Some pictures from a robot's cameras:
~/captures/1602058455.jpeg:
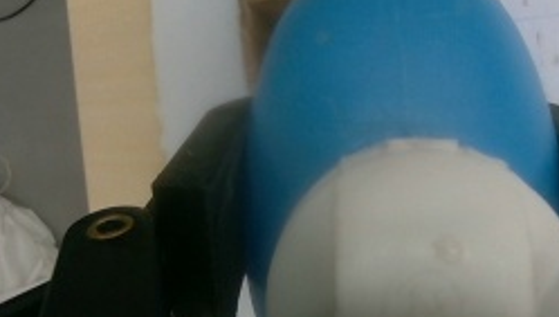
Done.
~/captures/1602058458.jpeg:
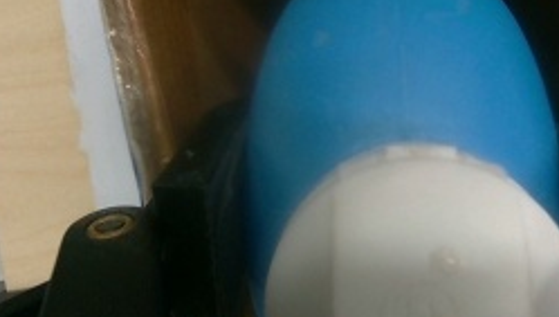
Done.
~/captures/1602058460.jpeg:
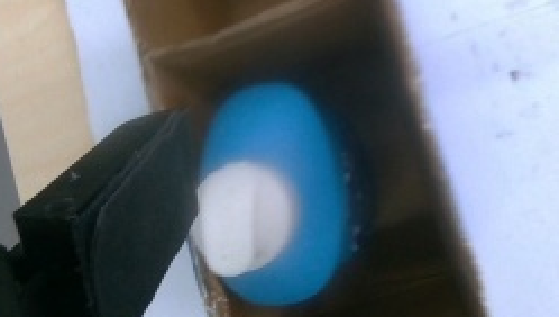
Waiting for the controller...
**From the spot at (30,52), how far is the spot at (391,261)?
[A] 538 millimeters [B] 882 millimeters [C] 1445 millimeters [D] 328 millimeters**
D

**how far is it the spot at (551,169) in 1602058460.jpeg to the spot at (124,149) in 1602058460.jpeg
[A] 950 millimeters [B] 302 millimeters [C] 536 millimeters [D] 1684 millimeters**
B

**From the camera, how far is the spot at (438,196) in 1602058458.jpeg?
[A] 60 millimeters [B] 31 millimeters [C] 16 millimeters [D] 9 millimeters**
A

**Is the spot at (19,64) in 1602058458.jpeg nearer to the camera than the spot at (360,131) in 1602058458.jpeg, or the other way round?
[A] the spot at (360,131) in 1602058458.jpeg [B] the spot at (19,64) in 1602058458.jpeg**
A

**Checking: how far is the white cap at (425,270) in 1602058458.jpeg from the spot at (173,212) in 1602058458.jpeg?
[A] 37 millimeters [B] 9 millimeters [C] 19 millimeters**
A

